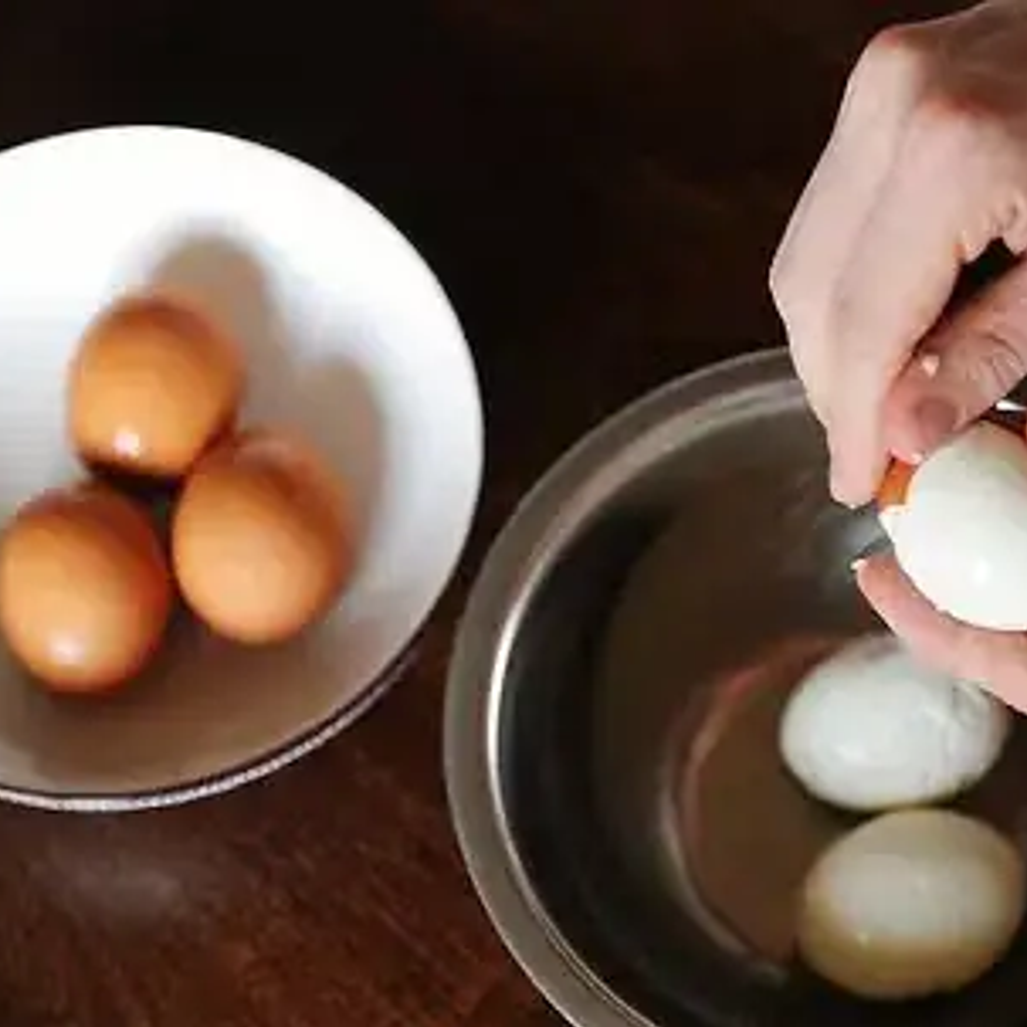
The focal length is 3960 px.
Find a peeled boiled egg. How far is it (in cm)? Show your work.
Position in the image: (913, 906)
Edges: (801, 940), (1025, 869)
Apparent size = sqrt((1025 - 801)^2 + (940 - 869)^2) = 235 px
True size ≈ 5.5 cm
Distance from the camera = focal length * true size / apparent size = 3960 * 5.5 / 235 = 92.7 cm
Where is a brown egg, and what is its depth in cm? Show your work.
Position in the image: (262, 537)
Edges: (252, 642), (272, 432)
Apparent size = sqrt((272 - 252)^2 + (642 - 432)^2) = 211 px
True size ≈ 5.0 cm
Distance from the camera = focal length * true size / apparent size = 3960 * 5.0 / 211 = 93.8 cm
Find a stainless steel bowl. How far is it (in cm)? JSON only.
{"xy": [716, 821], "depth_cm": 97.8}
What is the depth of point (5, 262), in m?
1.007
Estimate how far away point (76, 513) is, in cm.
94.6
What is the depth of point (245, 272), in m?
1.010
